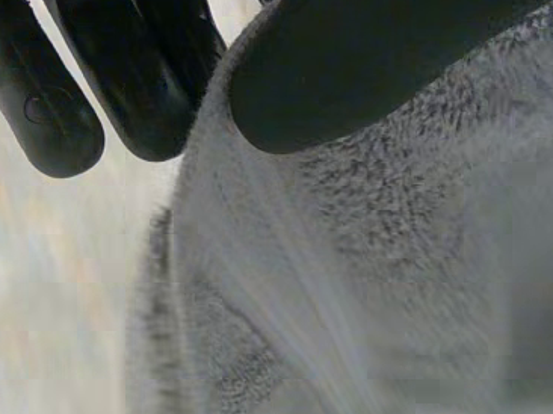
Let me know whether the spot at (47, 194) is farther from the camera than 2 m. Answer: nope
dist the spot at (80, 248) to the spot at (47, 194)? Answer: 0.070 m
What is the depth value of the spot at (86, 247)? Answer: 0.615 m
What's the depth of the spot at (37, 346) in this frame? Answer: 0.592 m
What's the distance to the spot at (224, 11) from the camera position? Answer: 0.684 m
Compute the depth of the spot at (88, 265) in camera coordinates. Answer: 0.612 m
